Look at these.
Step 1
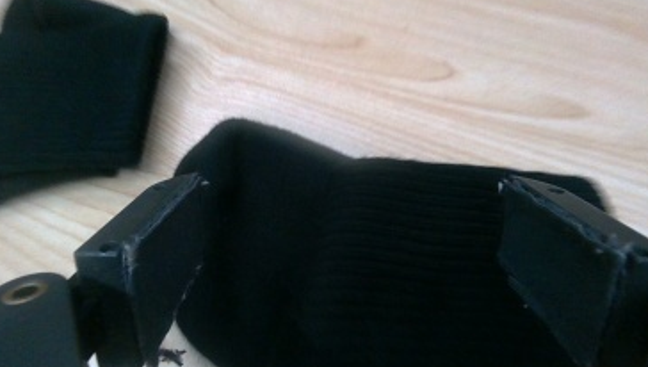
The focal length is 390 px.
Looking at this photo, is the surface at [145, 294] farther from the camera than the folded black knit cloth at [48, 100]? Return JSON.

{"result": false}

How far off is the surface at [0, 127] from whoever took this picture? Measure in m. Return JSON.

{"result_m": 0.137}

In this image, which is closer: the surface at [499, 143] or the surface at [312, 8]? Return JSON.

{"result": "surface at [499, 143]"}

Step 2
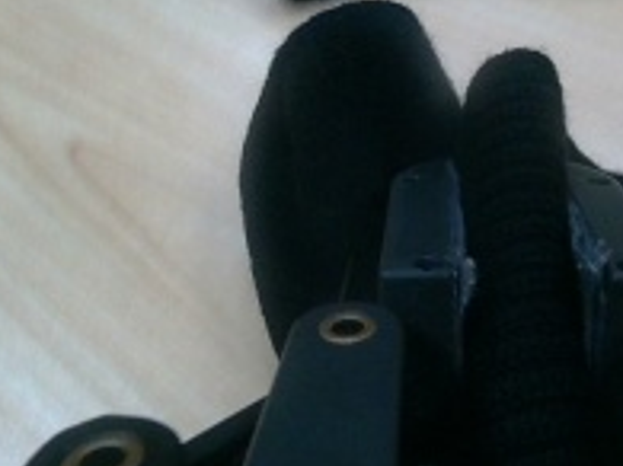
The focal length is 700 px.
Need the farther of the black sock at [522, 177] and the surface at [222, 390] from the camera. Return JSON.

{"result": "surface at [222, 390]"}

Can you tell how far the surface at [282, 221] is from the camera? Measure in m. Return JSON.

{"result_m": 0.112}

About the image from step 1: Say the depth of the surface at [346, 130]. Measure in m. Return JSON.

{"result_m": 0.149}

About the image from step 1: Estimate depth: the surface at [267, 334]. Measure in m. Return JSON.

{"result_m": 0.092}

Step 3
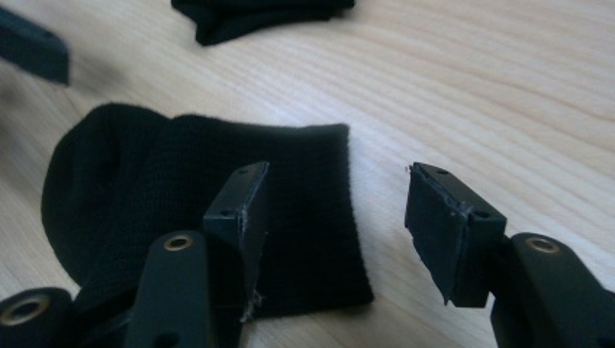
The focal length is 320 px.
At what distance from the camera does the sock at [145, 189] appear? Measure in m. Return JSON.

{"result_m": 0.094}

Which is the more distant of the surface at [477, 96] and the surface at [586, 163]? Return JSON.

{"result": "surface at [477, 96]"}

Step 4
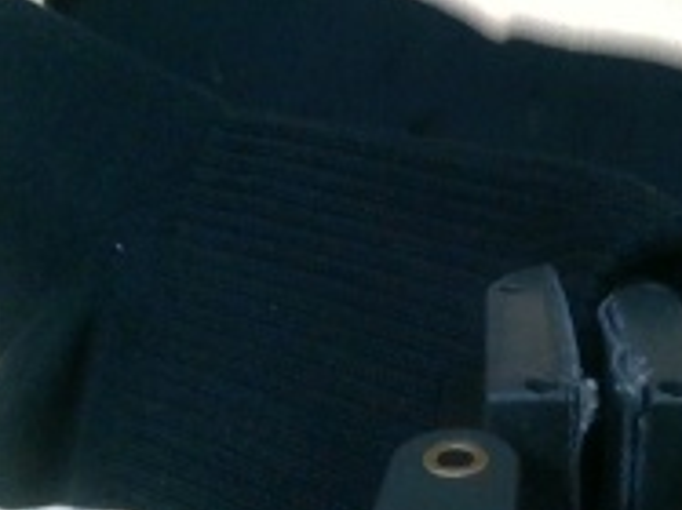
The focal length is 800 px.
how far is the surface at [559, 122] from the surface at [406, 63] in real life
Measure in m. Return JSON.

{"result_m": 0.049}

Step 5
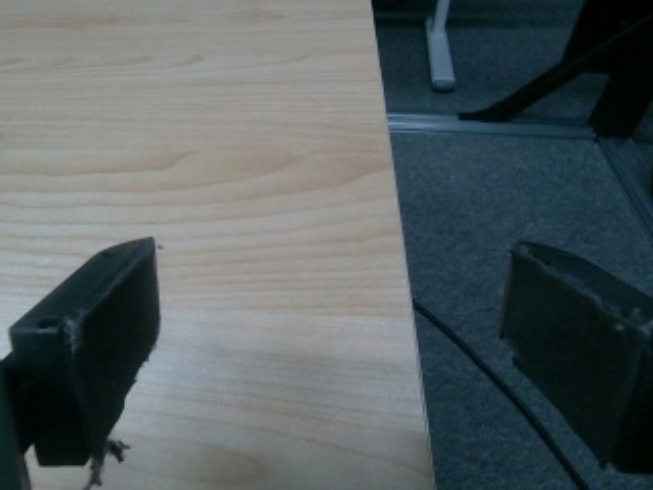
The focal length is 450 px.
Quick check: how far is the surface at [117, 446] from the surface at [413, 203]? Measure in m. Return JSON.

{"result_m": 1.026}

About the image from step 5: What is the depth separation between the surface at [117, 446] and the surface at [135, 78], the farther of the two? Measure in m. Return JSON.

{"result_m": 0.135}

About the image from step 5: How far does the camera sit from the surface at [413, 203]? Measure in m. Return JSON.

{"result_m": 1.093}

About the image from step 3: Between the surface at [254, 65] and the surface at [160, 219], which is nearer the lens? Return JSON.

{"result": "surface at [160, 219]"}

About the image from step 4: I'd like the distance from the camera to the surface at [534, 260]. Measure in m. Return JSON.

{"result_m": 0.110}

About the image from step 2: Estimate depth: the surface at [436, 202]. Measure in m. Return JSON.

{"result_m": 0.087}

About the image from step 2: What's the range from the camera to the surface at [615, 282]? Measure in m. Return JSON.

{"result_m": 0.067}

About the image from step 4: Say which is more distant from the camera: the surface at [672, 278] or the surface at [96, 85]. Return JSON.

{"result": "surface at [96, 85]"}

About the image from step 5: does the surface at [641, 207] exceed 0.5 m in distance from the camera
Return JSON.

{"result": true}

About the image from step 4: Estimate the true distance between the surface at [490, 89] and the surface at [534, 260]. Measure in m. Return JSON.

{"result_m": 0.120}

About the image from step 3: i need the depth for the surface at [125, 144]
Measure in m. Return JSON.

{"result_m": 0.125}

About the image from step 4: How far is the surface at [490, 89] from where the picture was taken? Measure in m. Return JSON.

{"result_m": 0.219}

